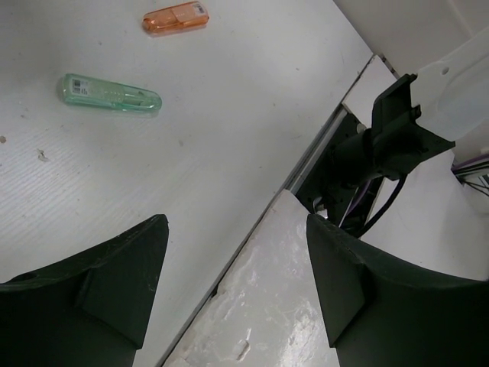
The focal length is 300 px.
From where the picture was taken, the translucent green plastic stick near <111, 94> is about 11 in away.
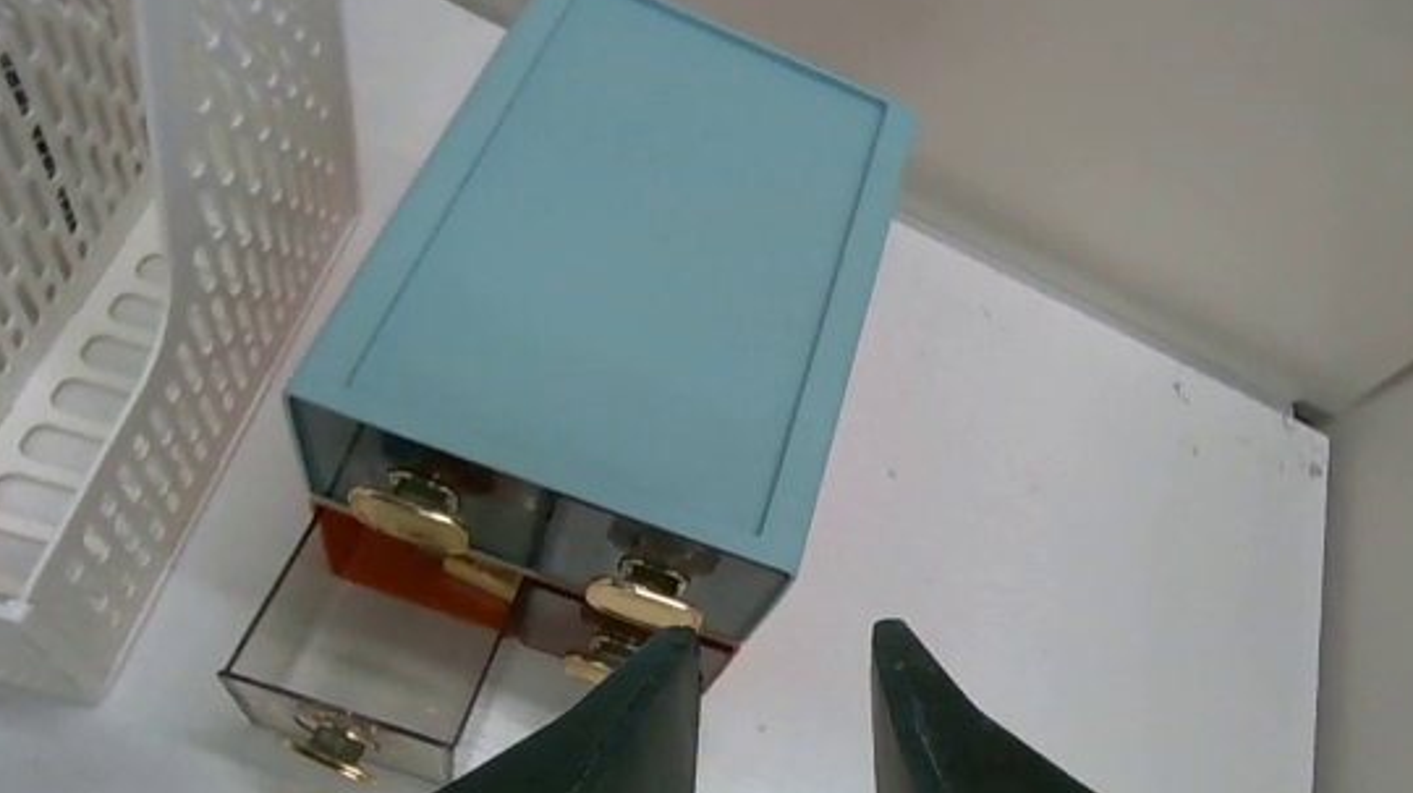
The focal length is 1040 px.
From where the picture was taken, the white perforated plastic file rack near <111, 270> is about 17 in away.
